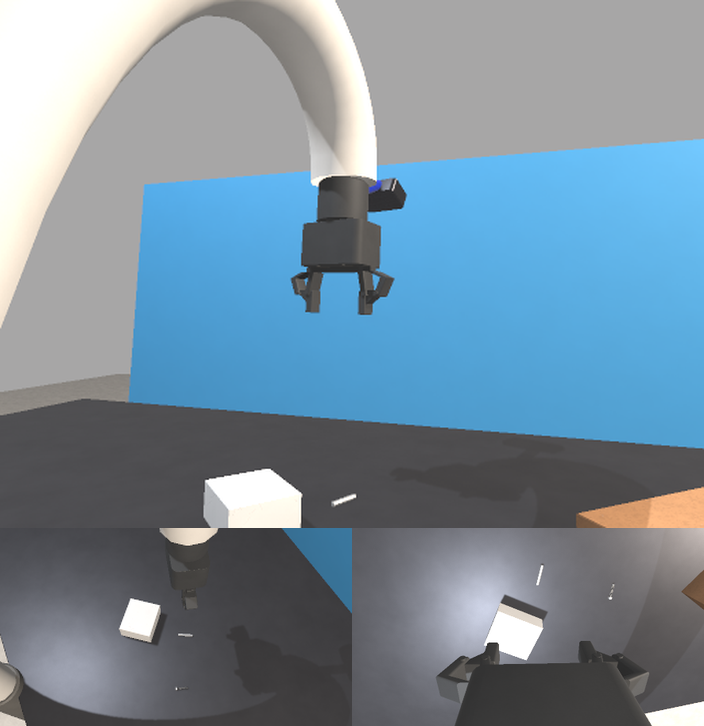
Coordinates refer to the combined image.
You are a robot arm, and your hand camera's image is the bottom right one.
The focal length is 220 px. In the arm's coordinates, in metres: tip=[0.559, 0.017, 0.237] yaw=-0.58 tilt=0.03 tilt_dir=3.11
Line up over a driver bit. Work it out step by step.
Driver bit: pixel (539, 574)
Where the gripper would land: (534, 579)
Offset right in the picture ~ 0.009 m
Offset up in the picture ~ 0.008 m
Picture right, in the arm's axes = (cos(yaw), sin(yaw)) = (cos(-0.58), sin(-0.58)) = (0.836, -0.548)
Picture up, in the arm's axes = (-sin(yaw), cos(yaw)) = (0.548, 0.836)
Move = offset right * picture right + offset up * picture up = 0.009 * (0.836, -0.548) + 0.008 * (0.548, 0.836) = (0.012, 0.002) m
Target = tip + move = (0.559, 0.017) + (0.012, 0.002) = (0.571, 0.019) m
Distance to move = sqrt(0.012**2 + 0.002**2) = 0.012 m
Lined up before moving (within 0.02 m)? 0.012 < 0.02, so yes
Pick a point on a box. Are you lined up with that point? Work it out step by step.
Box: pixel (514, 631)
Where the gripper would land: (534, 579)
Offset right in the picture ~ -0.031 m
Offset up in the picture ~ -0.075 m
Picture right, in the arm's axes = (cos(yaw), sin(yaw)) = (cos(-0.58), sin(-0.58)) = (0.836, -0.548)
Picture up, in the arm's axes = (-sin(yaw), cos(yaw)) = (0.548, 0.836)
Move = offset right * picture right + offset up * picture up = -0.031 * (0.836, -0.548) + (-0.075) * (0.548, 0.836) = (-0.067, -0.046) m
Target = tip + move = (0.559, 0.017) + (-0.067, -0.046) = (0.492, -0.029) m
Distance to move = sqrt((-0.067)**2 + (-0.046)**2) = 0.081 m
Lined up (within 0.02 m)? 0.081 >= 0.02, so no
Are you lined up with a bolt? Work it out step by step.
Bolt: pixel (611, 591)
Where the gripper would land: (534, 579)
Offset right in the picture ~ 0.122 m
Offset up in the picture ~ -0.020 m
Picture right, in the arm's axes = (cos(yaw), sin(yaw)) = (cos(-0.58), sin(-0.58)) = (0.836, -0.548)
Picture up, in the arm's axes = (-sin(yaw), cos(yaw)) = (0.548, 0.836)
Move = offset right * picture right + offset up * picture up = 0.122 * (0.836, -0.548) + (-0.020) * (0.548, 0.836) = (0.091, -0.084) m
Target = tip + move = (0.559, 0.017) + (0.091, -0.084) = (0.650, -0.067) m
Distance to move = sqrt(0.091**2 + (-0.084)**2) = 0.124 m
Lined up (within 0.02 m)? 0.124 >= 0.02, so no
